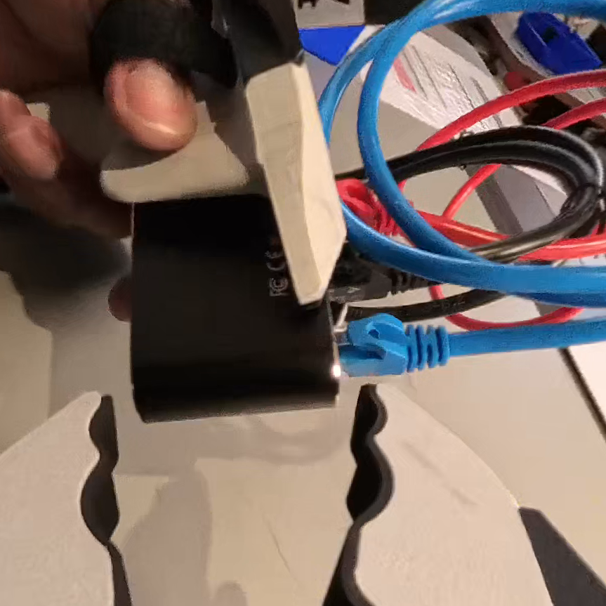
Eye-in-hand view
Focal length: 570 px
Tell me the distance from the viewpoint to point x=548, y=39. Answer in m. ~2.502 metres.
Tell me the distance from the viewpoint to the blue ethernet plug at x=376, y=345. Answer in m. ~0.140 metres.
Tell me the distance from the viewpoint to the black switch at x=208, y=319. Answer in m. ~0.132 metres.
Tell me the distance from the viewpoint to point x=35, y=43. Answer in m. ~0.207 metres.
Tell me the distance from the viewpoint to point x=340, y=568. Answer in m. ~0.075 metres.
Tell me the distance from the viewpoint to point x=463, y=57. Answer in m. ~0.822 metres.
